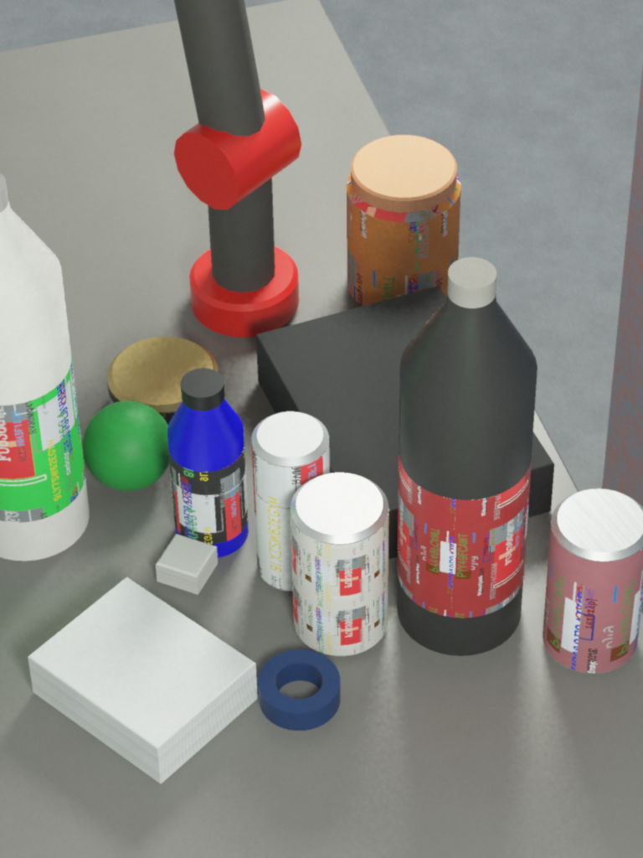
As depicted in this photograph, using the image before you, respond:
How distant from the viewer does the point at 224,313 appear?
1895 mm

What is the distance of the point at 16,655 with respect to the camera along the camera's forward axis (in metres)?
1.680

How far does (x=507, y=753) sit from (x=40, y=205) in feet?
2.266

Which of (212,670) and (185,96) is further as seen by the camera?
(185,96)

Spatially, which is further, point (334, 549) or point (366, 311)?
point (366, 311)

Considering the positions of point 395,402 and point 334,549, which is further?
point 395,402

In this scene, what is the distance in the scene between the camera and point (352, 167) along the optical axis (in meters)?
1.871

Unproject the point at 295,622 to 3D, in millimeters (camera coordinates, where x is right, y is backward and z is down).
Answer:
(-18, -1682, 135)

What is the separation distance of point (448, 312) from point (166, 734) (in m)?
0.336

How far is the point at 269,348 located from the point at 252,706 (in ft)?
1.021

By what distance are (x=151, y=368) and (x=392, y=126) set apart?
5.822 ft

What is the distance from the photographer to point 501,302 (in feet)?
10.720

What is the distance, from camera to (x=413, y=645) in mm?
1681

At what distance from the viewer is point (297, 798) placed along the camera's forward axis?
1.588m

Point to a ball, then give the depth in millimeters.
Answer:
(126, 446), 1747 millimeters

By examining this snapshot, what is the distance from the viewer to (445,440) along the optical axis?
1.532 meters

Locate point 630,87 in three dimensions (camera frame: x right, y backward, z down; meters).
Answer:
(0.464, -3.613, -0.512)

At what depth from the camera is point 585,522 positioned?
1596 mm

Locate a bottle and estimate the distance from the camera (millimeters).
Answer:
[208,465], 1677 millimeters
